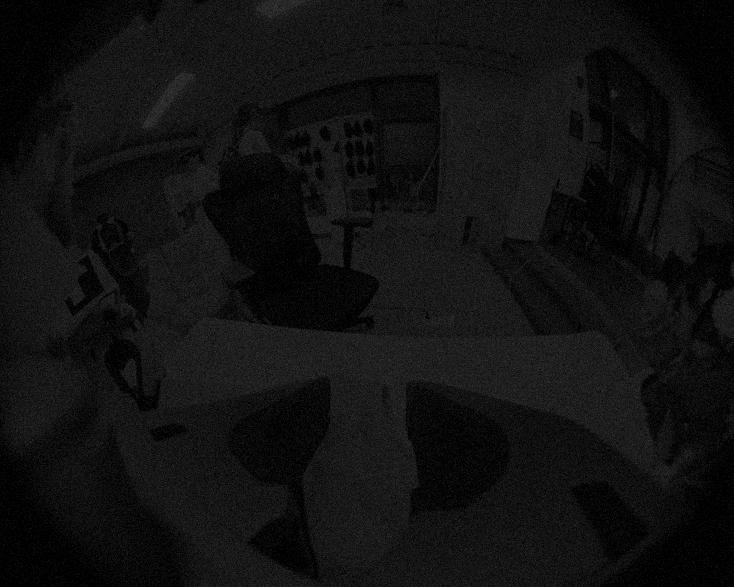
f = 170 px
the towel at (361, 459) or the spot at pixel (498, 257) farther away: The spot at pixel (498, 257).
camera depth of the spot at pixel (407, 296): 149 cm.
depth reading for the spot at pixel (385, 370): 17 cm.
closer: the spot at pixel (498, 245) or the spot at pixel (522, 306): The spot at pixel (522, 306).
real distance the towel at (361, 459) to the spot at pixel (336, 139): 345 cm.
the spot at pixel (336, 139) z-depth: 220 cm.
